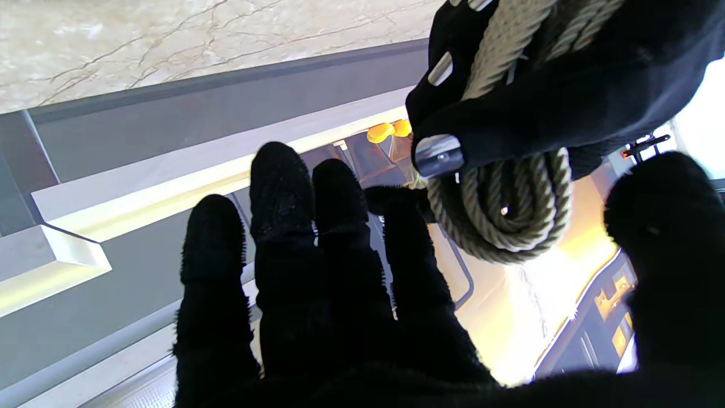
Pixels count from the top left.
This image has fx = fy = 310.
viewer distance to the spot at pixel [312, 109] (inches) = 18
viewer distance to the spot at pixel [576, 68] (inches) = 4
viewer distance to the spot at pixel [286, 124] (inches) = 17
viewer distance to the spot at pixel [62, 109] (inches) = 13
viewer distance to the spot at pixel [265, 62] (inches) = 17
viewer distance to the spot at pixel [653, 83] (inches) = 3
